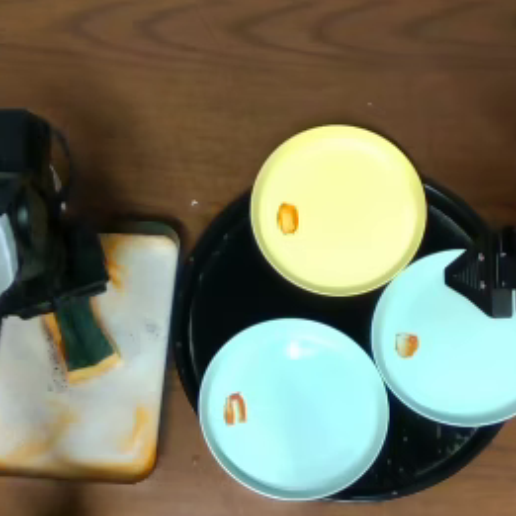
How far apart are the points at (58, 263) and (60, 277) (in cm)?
2.1
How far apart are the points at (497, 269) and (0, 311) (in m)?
0.42
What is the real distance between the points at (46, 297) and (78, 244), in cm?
5.3
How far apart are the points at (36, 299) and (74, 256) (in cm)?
4.9
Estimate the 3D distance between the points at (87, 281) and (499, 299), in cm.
34.3
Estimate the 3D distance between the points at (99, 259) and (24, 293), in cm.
7.1
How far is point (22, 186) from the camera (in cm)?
63.6
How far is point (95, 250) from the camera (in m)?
0.78
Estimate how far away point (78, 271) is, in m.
0.78
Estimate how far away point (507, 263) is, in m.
0.65
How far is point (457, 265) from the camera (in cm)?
71.5
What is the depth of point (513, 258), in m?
0.66
